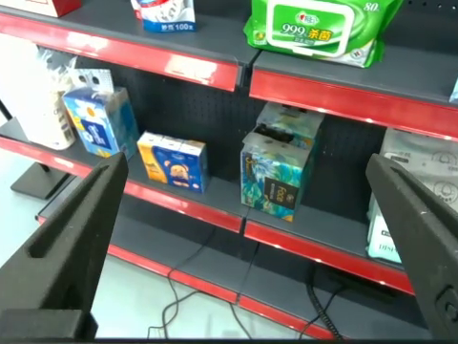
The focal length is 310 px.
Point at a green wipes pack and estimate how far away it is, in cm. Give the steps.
Location: (317, 28)
Edge pixels: (244, 33), (382, 33)
Size in pixels = 382 - 244 = 138 px
Actual size ≈ 19.7 cm
Depth = focal length × actual size / size in pixels = 310 × 19.7 / 138 = 44.3 cm
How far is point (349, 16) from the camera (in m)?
0.396
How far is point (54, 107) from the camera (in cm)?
80.9
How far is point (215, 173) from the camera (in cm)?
82.6
